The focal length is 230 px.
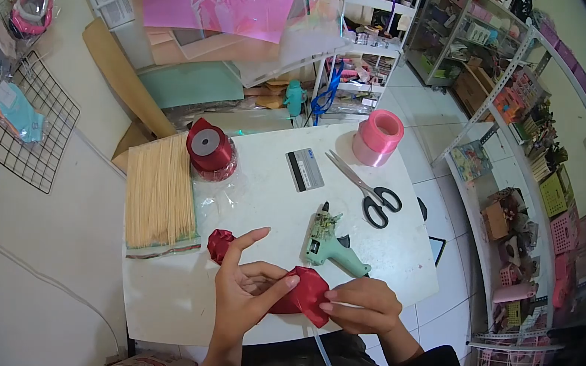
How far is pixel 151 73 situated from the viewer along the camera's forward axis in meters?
0.868

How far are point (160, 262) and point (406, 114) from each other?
161.8cm

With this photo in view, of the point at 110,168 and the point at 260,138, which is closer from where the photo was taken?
the point at 260,138

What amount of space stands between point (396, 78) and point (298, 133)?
1549mm

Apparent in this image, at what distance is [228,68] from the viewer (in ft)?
2.990

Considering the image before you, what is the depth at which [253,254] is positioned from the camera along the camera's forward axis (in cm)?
36.4

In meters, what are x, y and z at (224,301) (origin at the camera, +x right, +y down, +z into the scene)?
(-0.065, 0.118, 0.199)

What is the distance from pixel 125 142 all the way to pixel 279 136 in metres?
0.867

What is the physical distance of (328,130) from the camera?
473mm

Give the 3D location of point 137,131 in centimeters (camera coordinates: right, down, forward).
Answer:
(-79.9, -26.3, 97.1)

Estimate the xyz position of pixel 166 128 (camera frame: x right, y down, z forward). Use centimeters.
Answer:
(-63.5, -27.2, 100.7)

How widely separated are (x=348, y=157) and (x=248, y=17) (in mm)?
637

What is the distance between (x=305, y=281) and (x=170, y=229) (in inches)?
10.04

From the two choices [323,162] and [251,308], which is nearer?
[251,308]

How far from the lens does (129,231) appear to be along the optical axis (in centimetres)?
33.5

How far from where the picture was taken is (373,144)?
393mm

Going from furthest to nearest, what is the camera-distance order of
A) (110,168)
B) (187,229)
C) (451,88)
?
1. (451,88)
2. (110,168)
3. (187,229)

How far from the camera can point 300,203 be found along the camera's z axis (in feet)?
1.338

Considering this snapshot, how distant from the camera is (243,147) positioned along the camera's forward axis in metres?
0.440

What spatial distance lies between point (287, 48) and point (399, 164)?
0.688 meters

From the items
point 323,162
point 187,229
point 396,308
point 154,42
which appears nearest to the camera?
point 396,308

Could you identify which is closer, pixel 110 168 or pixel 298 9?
pixel 298 9

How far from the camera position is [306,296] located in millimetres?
215
